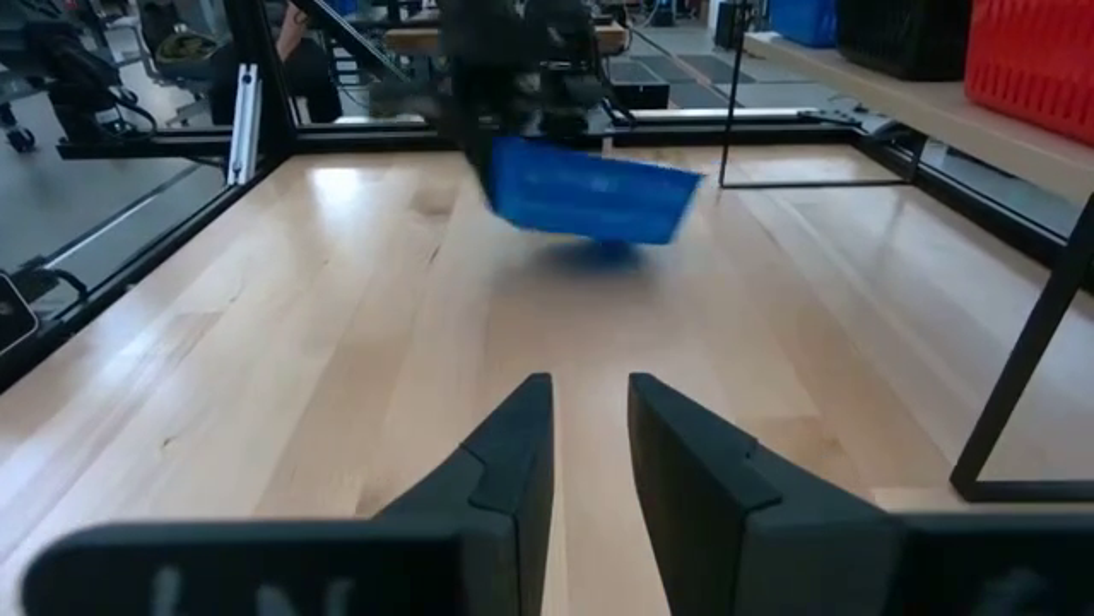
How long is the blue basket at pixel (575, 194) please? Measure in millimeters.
151
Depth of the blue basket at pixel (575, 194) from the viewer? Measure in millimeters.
412
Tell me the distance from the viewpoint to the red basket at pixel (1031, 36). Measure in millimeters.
230
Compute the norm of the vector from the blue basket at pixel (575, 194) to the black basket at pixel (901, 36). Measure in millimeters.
220
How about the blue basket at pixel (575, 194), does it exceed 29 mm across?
Yes.
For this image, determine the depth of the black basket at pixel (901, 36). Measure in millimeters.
320
